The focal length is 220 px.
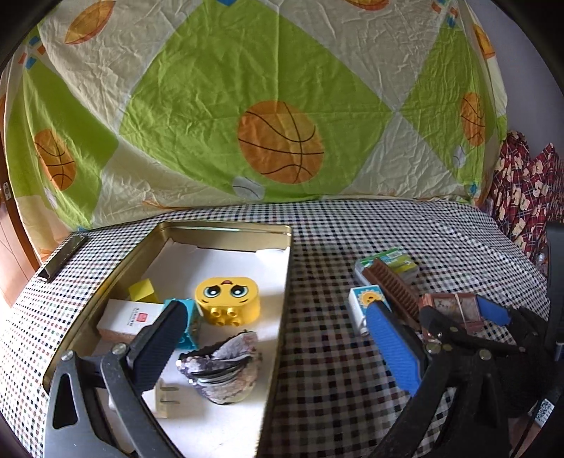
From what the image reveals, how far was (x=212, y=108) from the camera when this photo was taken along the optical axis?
29.6cm

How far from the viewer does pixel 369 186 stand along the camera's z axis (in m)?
0.42

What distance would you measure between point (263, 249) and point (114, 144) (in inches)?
14.41

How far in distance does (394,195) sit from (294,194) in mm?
241

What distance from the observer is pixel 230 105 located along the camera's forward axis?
298 millimetres

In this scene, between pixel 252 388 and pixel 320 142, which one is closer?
pixel 252 388

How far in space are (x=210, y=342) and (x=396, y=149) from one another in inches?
18.40

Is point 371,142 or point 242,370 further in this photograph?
point 371,142

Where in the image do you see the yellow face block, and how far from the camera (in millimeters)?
(228, 299), 186 millimeters

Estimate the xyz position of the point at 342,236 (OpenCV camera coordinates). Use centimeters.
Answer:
(10.6, -0.7, 33.4)

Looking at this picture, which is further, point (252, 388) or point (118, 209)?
point (118, 209)

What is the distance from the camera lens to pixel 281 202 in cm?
44.3

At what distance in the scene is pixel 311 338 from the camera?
18.8 cm

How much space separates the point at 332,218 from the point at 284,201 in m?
0.11

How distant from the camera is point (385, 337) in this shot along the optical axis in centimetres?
8.6

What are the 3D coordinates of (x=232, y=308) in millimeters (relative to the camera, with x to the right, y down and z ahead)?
(-38, 60, 182)

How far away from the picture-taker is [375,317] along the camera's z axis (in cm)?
9.9

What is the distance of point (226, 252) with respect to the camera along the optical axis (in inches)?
11.68
